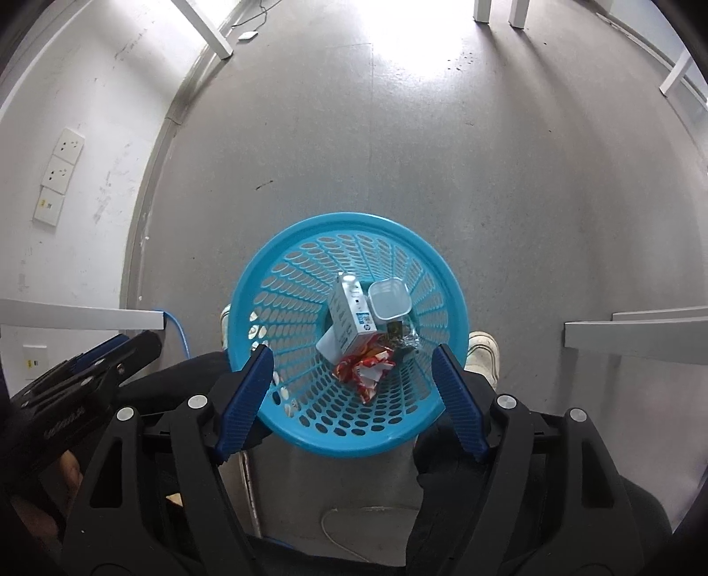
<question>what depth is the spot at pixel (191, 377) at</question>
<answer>28.9 centimeters</answer>
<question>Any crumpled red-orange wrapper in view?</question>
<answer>Yes</answer>
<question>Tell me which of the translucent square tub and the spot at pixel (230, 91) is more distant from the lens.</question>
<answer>The spot at pixel (230, 91)</answer>
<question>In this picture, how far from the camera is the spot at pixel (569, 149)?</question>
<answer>45.8 centimeters</answer>
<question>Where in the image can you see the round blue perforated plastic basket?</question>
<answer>(350, 337)</answer>
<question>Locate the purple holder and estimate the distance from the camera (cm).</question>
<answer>No purple holder in view</answer>
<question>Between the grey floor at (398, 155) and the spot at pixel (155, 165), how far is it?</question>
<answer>78.4 centimeters</answer>
